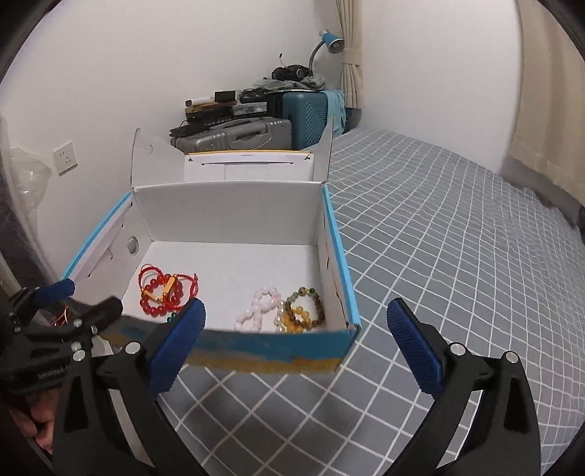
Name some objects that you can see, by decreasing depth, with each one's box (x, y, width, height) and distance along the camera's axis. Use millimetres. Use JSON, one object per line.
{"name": "teal suitcase", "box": [267, 91, 61, 59], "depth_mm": 859}
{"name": "black headphones", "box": [271, 64, 42, 18], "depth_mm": 832}
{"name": "gray suitcase", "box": [171, 117, 121, 37], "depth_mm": 771}
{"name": "open cardboard box", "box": [64, 126, 296, 246], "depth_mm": 367}
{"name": "red bead bracelet", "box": [138, 264, 61, 53], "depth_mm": 274}

